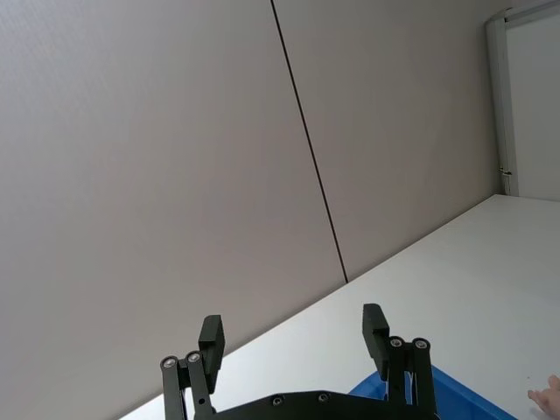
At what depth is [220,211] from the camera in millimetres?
484

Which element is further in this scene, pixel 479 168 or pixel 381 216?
pixel 479 168

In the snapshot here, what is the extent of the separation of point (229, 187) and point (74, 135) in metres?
0.197

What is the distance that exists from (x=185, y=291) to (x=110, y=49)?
0.318 metres

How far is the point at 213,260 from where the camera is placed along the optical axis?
1.607 ft

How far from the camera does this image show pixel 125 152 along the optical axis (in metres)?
0.419

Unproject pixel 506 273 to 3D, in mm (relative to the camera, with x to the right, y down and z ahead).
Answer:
(336, 102, 511)

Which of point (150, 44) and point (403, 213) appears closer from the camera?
point (150, 44)

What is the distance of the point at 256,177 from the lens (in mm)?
502

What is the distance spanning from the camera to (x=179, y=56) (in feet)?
1.418

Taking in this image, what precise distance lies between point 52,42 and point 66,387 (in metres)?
0.406

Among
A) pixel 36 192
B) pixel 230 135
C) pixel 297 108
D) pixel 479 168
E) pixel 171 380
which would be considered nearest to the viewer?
pixel 171 380

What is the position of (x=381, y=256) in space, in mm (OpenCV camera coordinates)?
(184, 95, 637)

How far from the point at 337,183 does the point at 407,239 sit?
204 mm

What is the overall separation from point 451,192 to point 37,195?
2.284ft

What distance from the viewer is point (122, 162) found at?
1.374ft

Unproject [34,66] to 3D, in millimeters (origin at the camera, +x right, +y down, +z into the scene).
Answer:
(-266, -150, 368)

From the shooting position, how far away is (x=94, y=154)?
1.328 ft

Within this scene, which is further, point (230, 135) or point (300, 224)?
point (300, 224)

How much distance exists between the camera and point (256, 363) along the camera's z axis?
18.87 inches

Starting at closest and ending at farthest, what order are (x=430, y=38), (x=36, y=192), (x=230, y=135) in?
(x=36, y=192), (x=230, y=135), (x=430, y=38)

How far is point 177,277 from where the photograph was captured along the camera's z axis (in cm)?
46.9

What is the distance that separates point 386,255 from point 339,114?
0.276 meters
